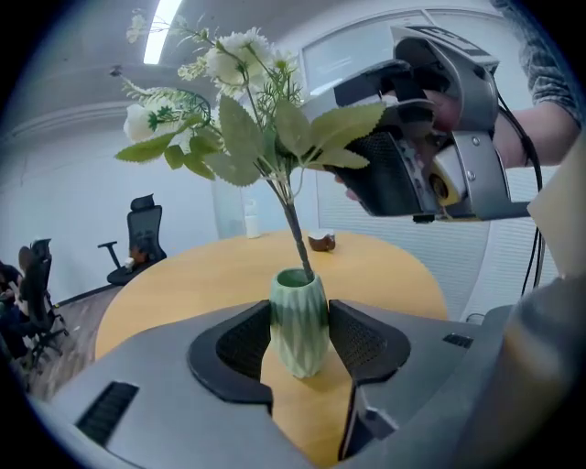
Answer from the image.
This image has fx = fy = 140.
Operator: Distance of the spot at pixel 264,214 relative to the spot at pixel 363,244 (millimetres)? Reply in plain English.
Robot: Taking depth into account, the spot at pixel 363,244 and the spot at pixel 264,214 are 1102 millimetres apart.
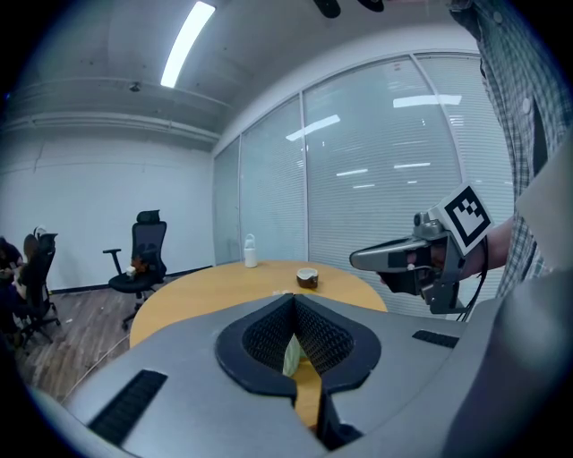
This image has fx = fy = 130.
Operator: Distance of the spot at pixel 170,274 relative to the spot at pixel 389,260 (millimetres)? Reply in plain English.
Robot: Taking depth into account, the spot at pixel 389,260 and the spot at pixel 170,274 are 3115 millimetres apart.
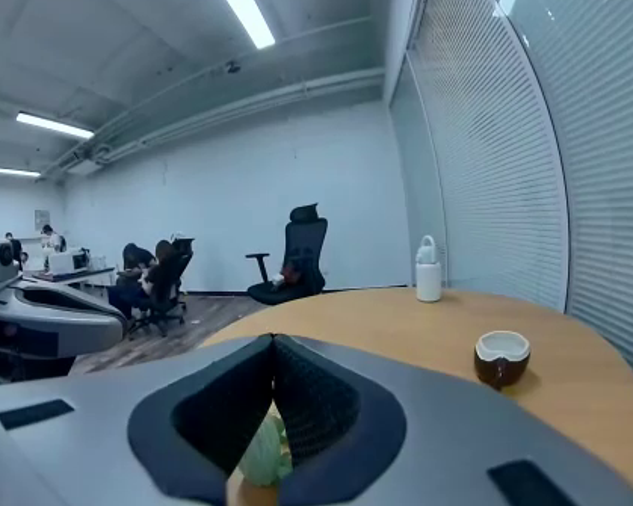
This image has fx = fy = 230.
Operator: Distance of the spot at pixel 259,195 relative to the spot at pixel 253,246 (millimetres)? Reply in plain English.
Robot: Taking depth into account, the spot at pixel 253,246 and the spot at pixel 259,195 are 760 millimetres apart.
